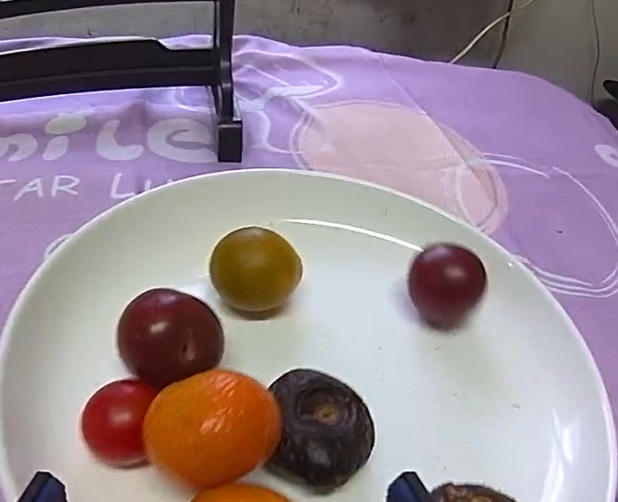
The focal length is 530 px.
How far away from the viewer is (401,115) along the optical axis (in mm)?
427

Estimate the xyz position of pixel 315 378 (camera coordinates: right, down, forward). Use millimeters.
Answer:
(3, 47, 193)

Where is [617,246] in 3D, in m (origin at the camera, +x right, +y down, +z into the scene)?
(0.233, -0.013, 0.353)

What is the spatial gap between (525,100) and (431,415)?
1.381ft

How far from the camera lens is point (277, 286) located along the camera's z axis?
234mm

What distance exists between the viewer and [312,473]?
0.17 metres

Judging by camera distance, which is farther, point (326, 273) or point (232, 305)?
point (326, 273)

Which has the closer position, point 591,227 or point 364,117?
point 591,227

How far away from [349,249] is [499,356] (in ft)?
0.32

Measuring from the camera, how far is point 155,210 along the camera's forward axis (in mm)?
257

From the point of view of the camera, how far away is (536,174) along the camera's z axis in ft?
1.32

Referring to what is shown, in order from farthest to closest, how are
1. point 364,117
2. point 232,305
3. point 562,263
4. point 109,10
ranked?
point 109,10
point 364,117
point 562,263
point 232,305

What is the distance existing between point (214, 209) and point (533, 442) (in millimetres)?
193

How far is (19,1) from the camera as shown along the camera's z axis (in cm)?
31.6

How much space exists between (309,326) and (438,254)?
7.0 cm

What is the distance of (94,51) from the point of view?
0.37 m

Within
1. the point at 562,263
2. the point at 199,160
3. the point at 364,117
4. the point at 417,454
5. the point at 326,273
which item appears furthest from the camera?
the point at 364,117

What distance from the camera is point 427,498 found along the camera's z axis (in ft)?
0.33

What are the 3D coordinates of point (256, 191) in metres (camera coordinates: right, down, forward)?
(-0.028, -0.032, 0.286)

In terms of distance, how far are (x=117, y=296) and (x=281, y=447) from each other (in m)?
0.11

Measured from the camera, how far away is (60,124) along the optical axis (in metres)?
0.37

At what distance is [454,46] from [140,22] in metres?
0.65

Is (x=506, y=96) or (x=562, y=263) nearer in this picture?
(x=562, y=263)
